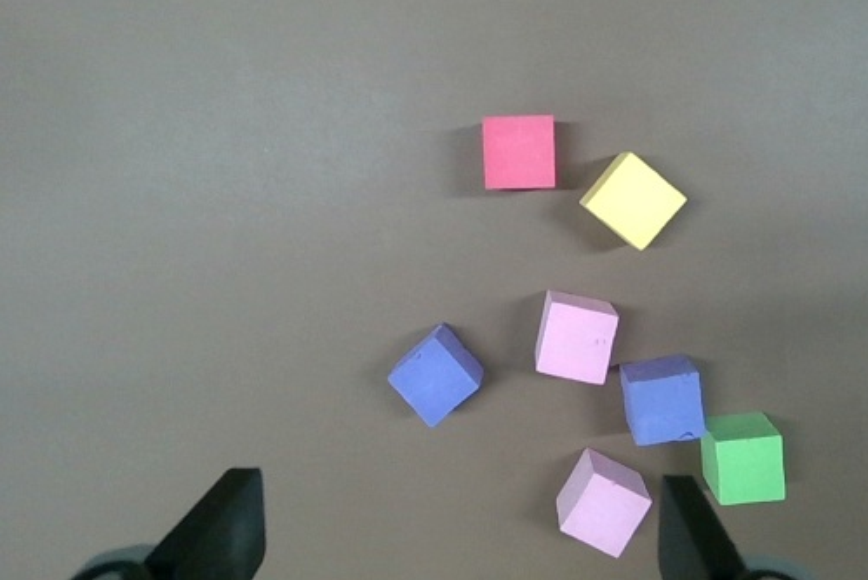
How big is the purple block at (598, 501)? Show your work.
Physical size ~ 7.6 cm
Endpoints: (565, 484), (640, 522)
Size in the image = sqrt((640 - 565)**2 + (522 - 484)**2) = 84 px
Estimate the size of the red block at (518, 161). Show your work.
Physical size ~ 6.1 cm
Endpoints: (517, 115), (520, 188)
Size in the image = sqrt((520 - 517)**2 + (188 - 115)**2) = 73 px
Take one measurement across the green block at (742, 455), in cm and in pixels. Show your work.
Physical size ~ 7.7 cm
Endpoints: (739, 415), (746, 502)
Size in the image = sqrt((746 - 739)**2 + (502 - 415)**2) = 87 px
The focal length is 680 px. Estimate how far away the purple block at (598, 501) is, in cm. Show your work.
Distance = focal length * physical size / size in the image = 680 * 7.6 / 84 = 61.5 cm
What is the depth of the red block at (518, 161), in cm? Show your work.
Distance = focal length * physical size / size in the image = 680 * 6.1 / 73 = 56.8 cm
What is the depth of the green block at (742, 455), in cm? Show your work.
Distance = focal length * physical size / size in the image = 680 * 7.7 / 87 = 60.2 cm
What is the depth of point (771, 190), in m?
0.627
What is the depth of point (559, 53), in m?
0.617
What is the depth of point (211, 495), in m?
0.134
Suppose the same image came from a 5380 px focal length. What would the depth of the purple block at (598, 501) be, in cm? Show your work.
Distance = focal length * physical size / size in the image = 5380 * 7.6 / 84 = 486.8 cm
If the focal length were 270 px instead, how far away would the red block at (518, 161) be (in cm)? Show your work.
Distance = focal length * physical size / size in the image = 270 * 6.1 / 73 = 22.6 cm
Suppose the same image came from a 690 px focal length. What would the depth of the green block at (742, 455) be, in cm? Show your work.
Distance = focal length * physical size / size in the image = 690 * 7.7 / 87 = 61.1 cm
